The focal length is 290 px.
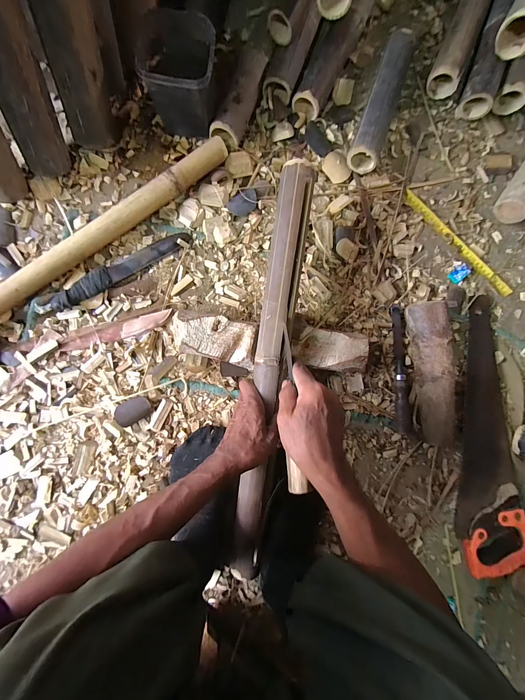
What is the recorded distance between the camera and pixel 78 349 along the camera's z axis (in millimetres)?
517

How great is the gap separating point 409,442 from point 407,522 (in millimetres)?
144

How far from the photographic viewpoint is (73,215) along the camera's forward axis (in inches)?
20.92

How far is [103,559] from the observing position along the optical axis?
0.284m

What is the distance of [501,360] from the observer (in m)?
0.571

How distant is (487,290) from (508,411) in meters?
0.239

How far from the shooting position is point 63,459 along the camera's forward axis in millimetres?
499

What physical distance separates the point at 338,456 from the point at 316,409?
60 mm

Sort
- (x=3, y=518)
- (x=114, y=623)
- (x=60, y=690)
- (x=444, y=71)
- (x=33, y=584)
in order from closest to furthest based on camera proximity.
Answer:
1. (x=60, y=690)
2. (x=114, y=623)
3. (x=33, y=584)
4. (x=3, y=518)
5. (x=444, y=71)

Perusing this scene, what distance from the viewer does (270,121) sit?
1.846 feet

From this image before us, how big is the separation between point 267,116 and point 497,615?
102.3 centimetres

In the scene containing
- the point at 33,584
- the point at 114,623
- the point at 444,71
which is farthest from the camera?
the point at 444,71

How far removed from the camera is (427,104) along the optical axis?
1.945 ft

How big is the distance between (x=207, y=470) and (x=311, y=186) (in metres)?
0.438

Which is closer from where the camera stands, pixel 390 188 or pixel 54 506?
pixel 54 506

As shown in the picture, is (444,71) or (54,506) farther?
(444,71)

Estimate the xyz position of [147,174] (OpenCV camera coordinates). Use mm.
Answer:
(-216, -330, 551)

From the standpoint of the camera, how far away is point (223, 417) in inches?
20.92

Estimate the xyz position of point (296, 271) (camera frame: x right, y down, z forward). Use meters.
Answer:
(0.053, -0.122, 0.458)

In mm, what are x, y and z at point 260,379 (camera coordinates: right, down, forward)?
(-3, 47, 465)

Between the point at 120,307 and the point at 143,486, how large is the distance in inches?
12.42

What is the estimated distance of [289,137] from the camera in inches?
22.08

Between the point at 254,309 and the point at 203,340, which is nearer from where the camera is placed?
the point at 203,340
